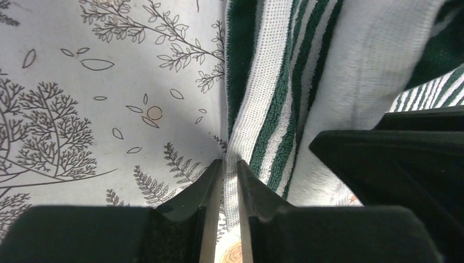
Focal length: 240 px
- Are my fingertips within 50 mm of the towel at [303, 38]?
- nope
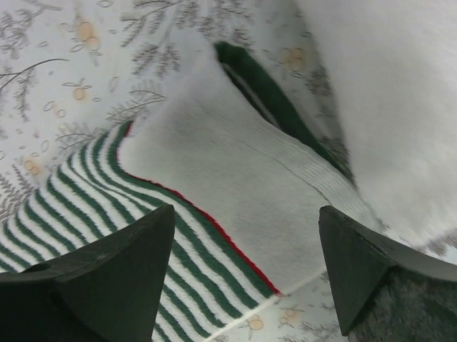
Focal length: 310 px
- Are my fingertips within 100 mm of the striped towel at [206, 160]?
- yep
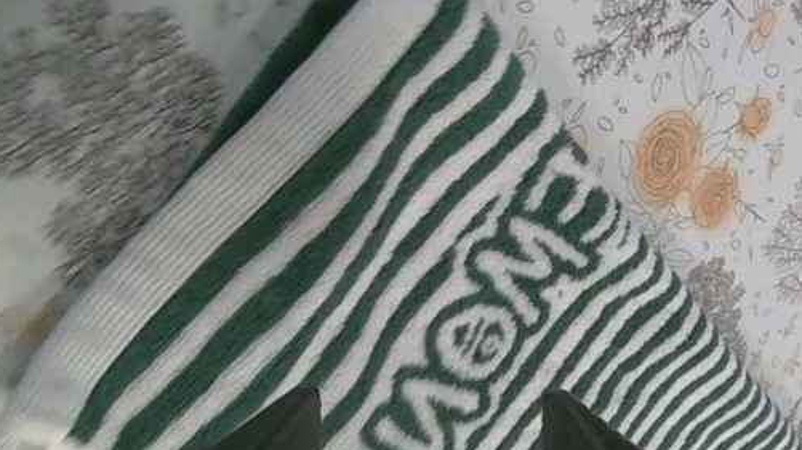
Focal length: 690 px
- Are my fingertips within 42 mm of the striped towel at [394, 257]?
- nope
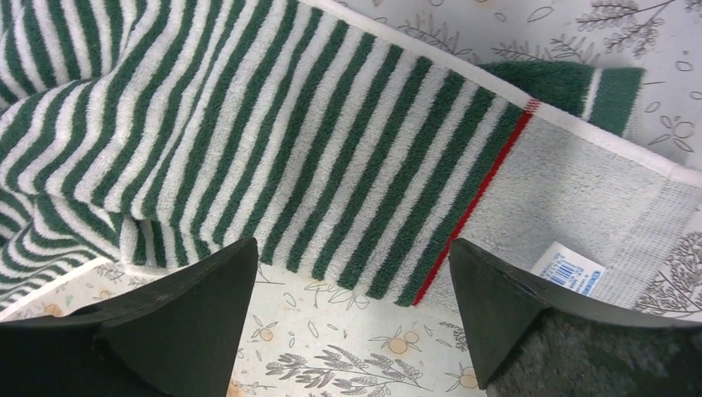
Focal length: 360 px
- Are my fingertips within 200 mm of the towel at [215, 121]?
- yep
